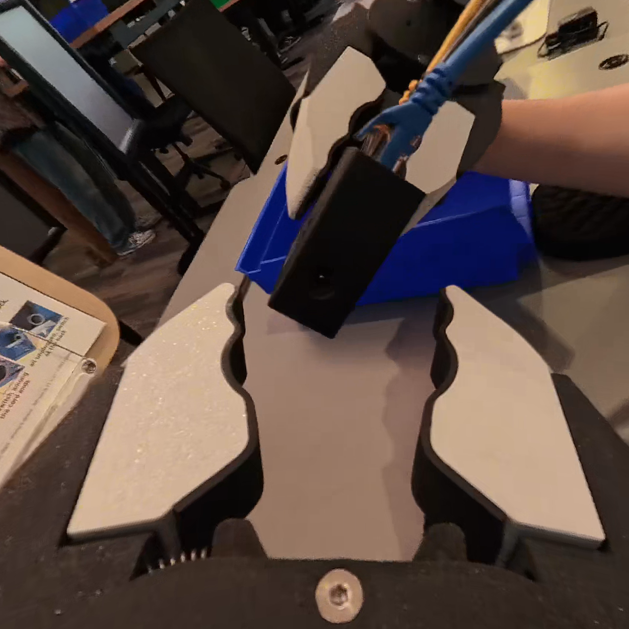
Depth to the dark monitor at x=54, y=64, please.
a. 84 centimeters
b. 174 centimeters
a

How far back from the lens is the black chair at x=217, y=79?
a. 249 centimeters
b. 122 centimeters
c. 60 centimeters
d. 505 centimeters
b

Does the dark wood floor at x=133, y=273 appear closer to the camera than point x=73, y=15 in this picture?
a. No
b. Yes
a

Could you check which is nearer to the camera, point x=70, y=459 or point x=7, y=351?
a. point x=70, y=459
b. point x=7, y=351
a

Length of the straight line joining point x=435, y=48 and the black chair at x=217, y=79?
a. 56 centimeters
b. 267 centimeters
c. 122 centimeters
c

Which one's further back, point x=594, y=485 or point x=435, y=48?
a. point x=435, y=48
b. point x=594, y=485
a

